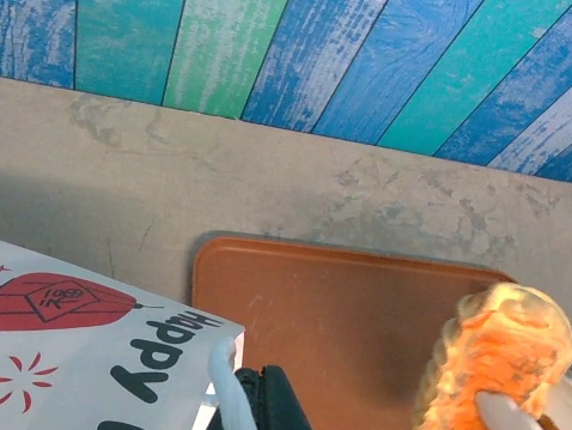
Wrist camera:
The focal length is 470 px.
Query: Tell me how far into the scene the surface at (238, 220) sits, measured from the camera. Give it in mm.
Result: Looks like 460 mm.
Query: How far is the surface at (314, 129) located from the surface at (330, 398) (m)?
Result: roughly 0.332 m
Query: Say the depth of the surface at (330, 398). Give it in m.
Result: Estimated at 0.392 m.
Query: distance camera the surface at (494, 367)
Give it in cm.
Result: It's 27.3 cm away.
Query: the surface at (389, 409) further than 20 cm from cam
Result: yes
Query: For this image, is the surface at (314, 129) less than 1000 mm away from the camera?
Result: yes
